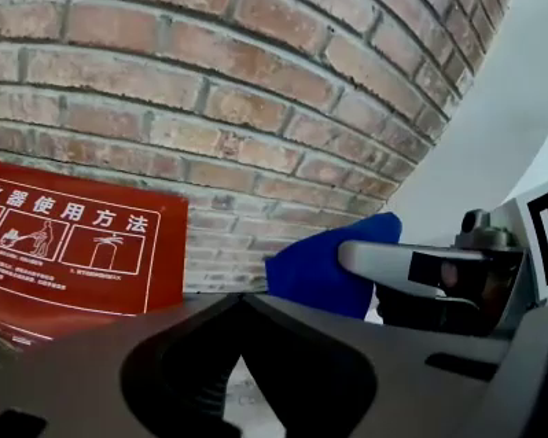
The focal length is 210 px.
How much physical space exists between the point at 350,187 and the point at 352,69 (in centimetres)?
24.2

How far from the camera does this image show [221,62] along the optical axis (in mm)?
198

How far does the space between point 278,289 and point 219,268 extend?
1.328 ft

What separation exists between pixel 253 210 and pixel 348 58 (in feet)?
0.992

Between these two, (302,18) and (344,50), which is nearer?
(302,18)

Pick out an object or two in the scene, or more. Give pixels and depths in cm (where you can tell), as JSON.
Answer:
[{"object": "red box", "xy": [44, 245]}, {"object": "brick wall", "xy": [216, 25], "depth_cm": 16.5}]

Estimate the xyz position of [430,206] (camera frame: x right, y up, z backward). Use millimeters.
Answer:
(352, 20, -422)

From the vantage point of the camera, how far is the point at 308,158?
345mm

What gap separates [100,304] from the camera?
14.3 centimetres

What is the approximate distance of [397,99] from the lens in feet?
0.987

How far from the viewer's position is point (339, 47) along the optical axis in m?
0.218

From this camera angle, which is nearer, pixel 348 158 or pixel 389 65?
pixel 389 65

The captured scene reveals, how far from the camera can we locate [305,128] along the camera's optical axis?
11.77 inches

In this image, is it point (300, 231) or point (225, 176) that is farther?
point (300, 231)

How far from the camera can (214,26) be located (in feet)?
0.541

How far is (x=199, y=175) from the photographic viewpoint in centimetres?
30.8

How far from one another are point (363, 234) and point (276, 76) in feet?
0.696

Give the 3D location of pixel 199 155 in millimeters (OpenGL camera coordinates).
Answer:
(-109, 93, -284)
